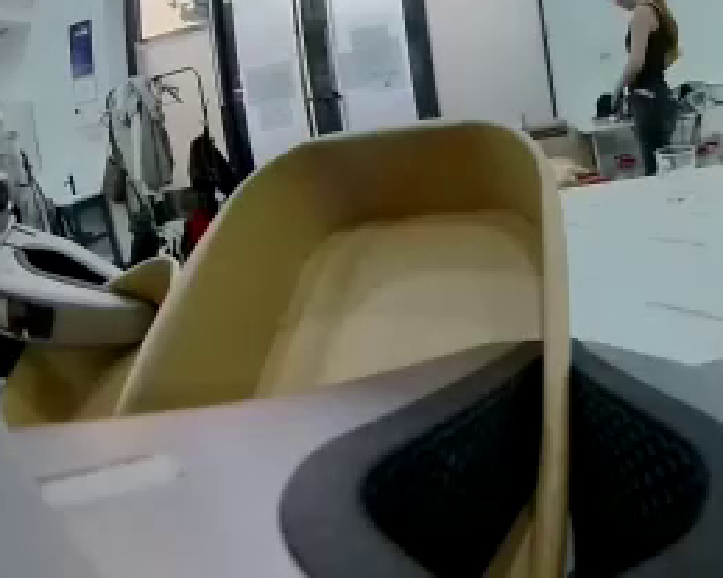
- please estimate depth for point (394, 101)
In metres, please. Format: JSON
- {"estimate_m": 3.1}
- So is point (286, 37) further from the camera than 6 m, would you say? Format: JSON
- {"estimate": false}
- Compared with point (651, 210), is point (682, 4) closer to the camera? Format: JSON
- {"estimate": false}
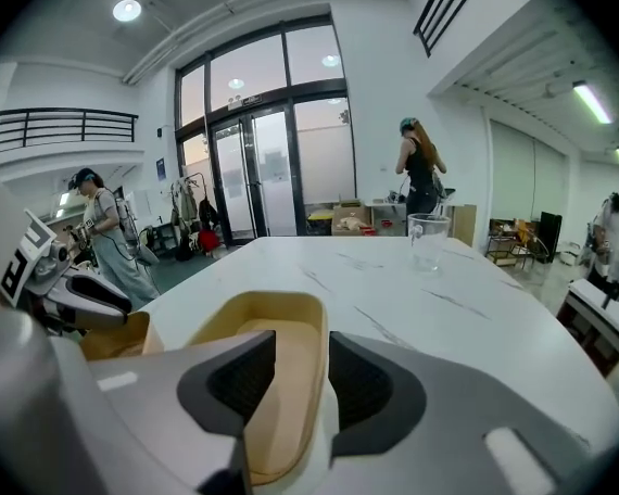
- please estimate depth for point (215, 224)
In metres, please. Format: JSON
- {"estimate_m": 2.8}
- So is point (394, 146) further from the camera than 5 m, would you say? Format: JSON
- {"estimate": false}
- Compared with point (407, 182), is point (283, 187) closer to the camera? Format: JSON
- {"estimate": false}
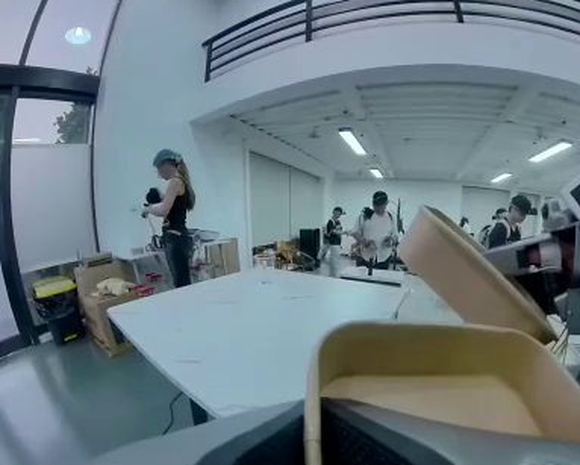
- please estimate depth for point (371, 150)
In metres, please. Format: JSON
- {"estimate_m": 4.9}
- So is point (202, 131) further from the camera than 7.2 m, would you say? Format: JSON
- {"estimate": false}
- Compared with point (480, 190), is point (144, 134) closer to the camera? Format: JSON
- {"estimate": true}
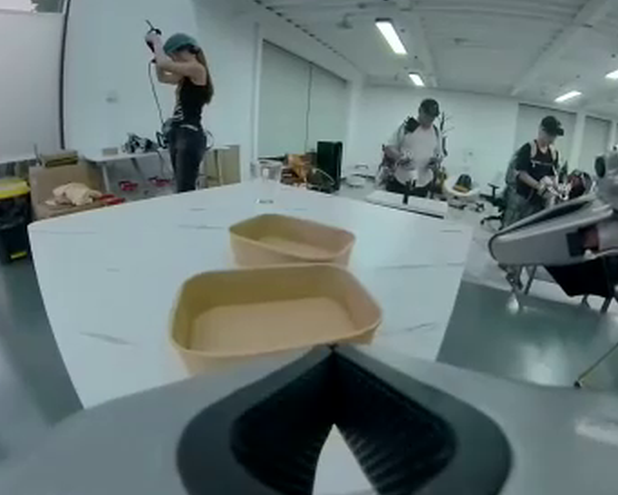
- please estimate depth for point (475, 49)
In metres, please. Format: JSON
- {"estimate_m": 3.3}
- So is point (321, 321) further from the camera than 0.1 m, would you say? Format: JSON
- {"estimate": true}
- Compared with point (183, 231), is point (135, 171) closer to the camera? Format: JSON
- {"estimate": false}
